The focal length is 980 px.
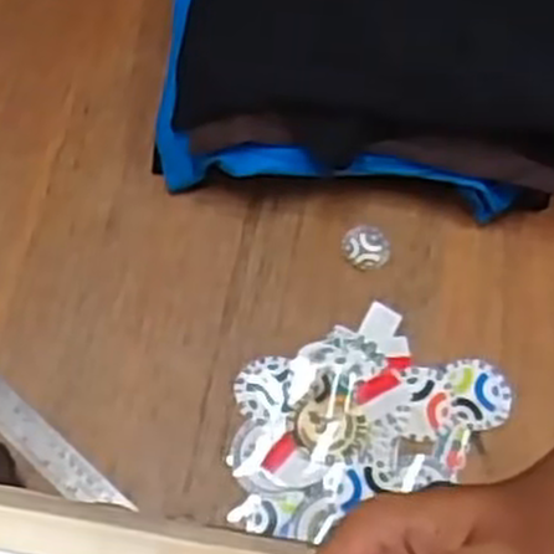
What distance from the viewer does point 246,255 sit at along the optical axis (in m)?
0.814

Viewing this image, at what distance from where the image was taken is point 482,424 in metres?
0.753

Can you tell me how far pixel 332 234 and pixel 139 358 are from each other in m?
0.186

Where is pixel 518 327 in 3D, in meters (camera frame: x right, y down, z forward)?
(0.188, 0.037, 0.787)

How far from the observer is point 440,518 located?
1.070 feet

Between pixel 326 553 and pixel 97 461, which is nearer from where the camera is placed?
pixel 326 553

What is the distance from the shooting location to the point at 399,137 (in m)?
0.769

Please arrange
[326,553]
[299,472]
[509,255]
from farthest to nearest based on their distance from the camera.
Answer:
[509,255] > [299,472] > [326,553]

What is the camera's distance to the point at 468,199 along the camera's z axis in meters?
0.809

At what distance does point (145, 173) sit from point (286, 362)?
0.704 feet

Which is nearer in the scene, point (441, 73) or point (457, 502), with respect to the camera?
point (457, 502)

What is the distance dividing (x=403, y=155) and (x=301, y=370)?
18.5 centimetres

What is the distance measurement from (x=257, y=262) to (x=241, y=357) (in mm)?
81

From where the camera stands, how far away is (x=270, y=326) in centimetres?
79.0

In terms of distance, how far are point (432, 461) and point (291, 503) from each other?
107mm

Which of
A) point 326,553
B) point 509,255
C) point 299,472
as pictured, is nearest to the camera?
point 326,553

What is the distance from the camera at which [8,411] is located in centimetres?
75.5

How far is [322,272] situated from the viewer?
2.634 feet

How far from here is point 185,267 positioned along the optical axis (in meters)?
0.811

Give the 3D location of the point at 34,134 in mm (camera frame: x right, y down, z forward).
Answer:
(-221, -129, 881)

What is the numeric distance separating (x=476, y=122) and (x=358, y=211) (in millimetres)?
124

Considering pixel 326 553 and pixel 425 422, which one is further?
pixel 425 422

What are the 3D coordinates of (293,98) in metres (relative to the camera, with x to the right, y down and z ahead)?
(0.013, -0.139, 0.758)
